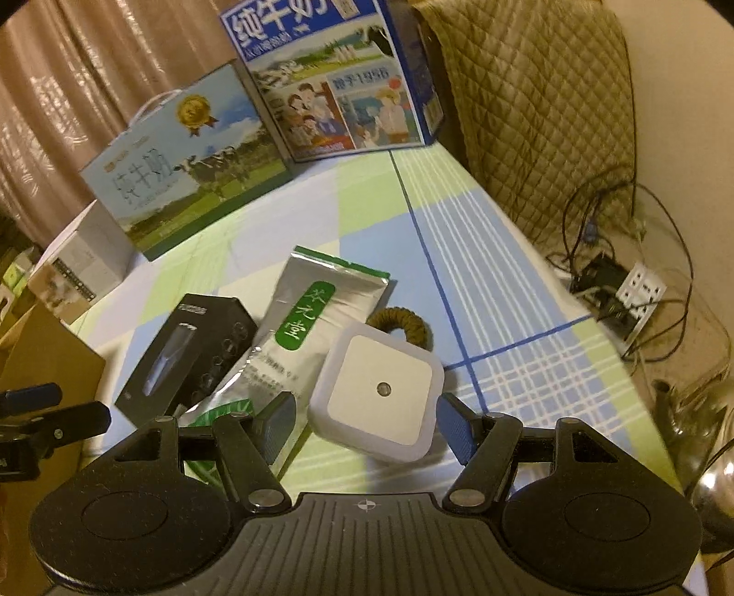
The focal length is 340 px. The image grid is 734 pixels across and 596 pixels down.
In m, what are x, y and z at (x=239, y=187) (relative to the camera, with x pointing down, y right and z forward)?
(-0.186, -0.182, 0.442)

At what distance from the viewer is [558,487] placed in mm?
55

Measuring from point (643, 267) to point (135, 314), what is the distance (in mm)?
793

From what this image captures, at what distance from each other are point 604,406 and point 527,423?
0.161ft

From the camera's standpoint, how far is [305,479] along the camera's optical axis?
0.194 m

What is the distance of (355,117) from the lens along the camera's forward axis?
393 mm

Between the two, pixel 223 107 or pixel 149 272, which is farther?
pixel 149 272

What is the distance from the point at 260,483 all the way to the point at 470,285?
0.706 ft

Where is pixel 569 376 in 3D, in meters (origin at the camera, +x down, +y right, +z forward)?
(0.035, 0.121, 0.178)

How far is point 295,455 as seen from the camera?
20.7 centimetres

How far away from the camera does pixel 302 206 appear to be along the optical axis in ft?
1.308

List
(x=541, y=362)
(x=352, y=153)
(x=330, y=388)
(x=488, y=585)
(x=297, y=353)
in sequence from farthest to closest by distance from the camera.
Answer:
(x=352, y=153) → (x=297, y=353) → (x=541, y=362) → (x=330, y=388) → (x=488, y=585)

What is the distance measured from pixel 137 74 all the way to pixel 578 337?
159.1 centimetres

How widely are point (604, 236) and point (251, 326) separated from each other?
0.716m

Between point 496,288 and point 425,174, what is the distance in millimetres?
187

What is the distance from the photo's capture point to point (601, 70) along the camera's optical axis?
38.0cm

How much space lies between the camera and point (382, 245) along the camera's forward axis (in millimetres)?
304

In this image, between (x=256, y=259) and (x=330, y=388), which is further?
(x=256, y=259)

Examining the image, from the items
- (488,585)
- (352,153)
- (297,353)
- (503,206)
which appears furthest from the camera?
(503,206)

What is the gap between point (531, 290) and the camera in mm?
223

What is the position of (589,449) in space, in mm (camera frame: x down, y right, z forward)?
(34, 57, 69)

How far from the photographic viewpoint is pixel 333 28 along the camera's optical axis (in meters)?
0.290

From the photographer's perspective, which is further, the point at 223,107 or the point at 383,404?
the point at 223,107
